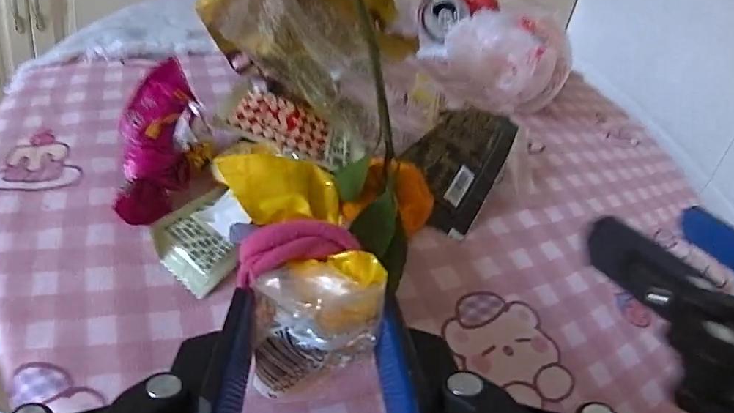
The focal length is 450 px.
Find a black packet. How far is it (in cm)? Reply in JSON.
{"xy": [466, 167], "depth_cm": 23.1}
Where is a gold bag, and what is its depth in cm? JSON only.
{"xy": [298, 20], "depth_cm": 23.8}
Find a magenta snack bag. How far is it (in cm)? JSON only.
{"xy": [152, 129], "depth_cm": 19.0}
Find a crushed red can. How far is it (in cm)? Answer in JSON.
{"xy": [457, 5], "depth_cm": 38.9}
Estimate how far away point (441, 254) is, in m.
0.20
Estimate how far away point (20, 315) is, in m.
0.14
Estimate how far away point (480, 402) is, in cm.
7.2
